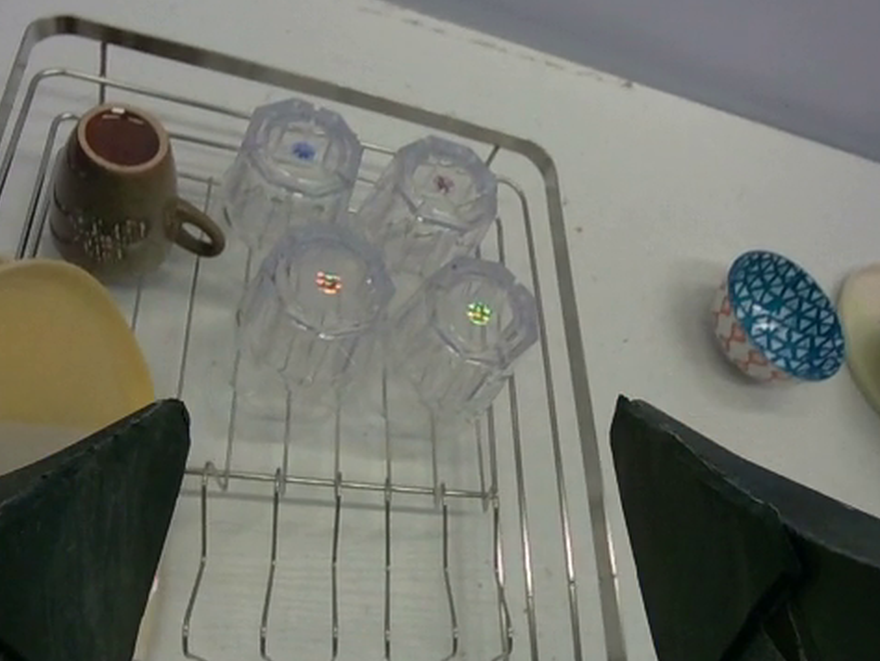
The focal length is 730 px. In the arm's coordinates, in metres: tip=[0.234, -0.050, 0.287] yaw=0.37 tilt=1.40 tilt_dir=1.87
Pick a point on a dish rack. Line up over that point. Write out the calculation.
Dish rack: pixel (561, 309)
Where the gripper would land: (215, 641)
Offset right in the image ≈ 0.223 m
Offset up in the image ≈ 0.248 m
Image right, in the arm's axes = (cos(yaw), sin(yaw)) = (cos(0.37), sin(0.37)) = (0.932, 0.362)
Image up, in the arm's axes = (-sin(yaw), cos(yaw)) = (-0.362, 0.932)
Move = offset right × image right + offset up × image up = 0.223 × (0.932, 0.362) + 0.248 × (-0.362, 0.932) = (0.118, 0.312) m
Goal = tip + move = (0.234, -0.050) + (0.118, 0.312) = (0.352, 0.262) m
Length of the move = √(0.118² + 0.312²) = 0.334 m
Lined up to begin with (within 0.02 m)? 0.334 ≥ 0.02, so no
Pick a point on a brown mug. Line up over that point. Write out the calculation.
Brown mug: pixel (119, 192)
Where the gripper would land: (215, 641)
Offset right in the image ≈ -0.086 m
Offset up in the image ≈ 0.185 m
Image right, in the arm's axes = (cos(yaw), sin(yaw)) = (cos(0.37), sin(0.37)) = (0.932, 0.362)
Image up, in the arm's axes = (-sin(yaw), cos(yaw)) = (-0.362, 0.932)
Move = offset right × image right + offset up × image up = -0.086 × (0.932, 0.362) + 0.185 × (-0.362, 0.932) = (-0.147, 0.141) m
Goal = tip + move = (0.234, -0.050) + (-0.147, 0.141) = (0.087, 0.091) m
Length of the move = √((-0.147)² + 0.141²) = 0.204 m
Lined up to begin with (within 0.02 m)? 0.204 ≥ 0.02, so no
